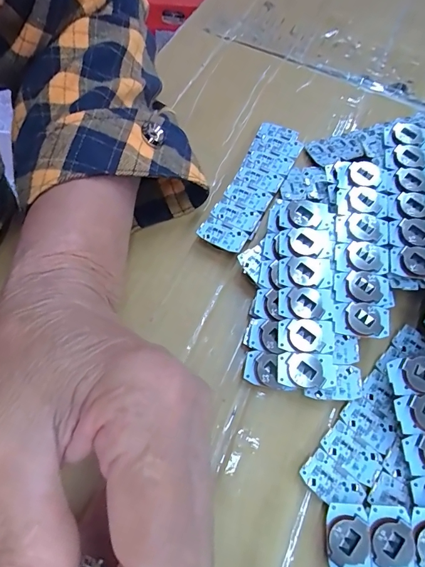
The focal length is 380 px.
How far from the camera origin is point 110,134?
0.633ft

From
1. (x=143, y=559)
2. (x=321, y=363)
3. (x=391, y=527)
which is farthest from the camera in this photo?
(x=321, y=363)

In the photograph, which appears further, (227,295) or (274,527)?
(227,295)

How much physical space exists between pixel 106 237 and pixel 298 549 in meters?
0.17

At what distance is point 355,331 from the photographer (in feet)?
0.66

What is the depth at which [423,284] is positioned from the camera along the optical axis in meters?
0.21

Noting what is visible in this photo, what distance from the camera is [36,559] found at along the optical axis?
10.4 centimetres

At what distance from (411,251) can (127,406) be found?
0.592ft

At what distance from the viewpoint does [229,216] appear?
0.789 feet

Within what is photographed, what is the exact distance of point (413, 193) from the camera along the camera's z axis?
0.23 meters

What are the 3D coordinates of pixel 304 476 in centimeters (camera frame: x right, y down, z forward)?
(4.5, 9.4, 18.3)

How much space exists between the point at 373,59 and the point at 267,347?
30.6 cm

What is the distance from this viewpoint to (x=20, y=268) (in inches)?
6.09

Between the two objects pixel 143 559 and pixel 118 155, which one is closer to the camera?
pixel 143 559

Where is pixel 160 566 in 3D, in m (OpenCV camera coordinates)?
(-0.013, 0.070, 0.093)

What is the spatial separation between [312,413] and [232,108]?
1.124 ft

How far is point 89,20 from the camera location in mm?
217

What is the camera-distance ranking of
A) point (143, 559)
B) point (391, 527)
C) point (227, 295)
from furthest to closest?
point (227, 295)
point (391, 527)
point (143, 559)

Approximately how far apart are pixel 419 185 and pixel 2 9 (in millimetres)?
248

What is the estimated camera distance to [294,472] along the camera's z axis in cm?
18.5

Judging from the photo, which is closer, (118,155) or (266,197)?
(118,155)

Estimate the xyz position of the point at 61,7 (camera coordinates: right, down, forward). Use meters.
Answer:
(-0.083, -0.151, 0.205)
